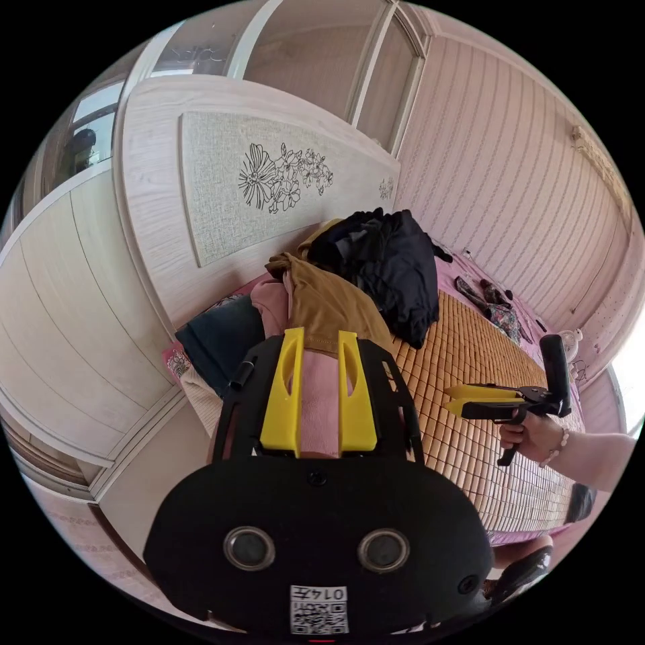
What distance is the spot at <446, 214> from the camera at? ~1.45 m
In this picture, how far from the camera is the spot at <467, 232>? ~1.43 m
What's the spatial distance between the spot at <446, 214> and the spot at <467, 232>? ~0.29 m
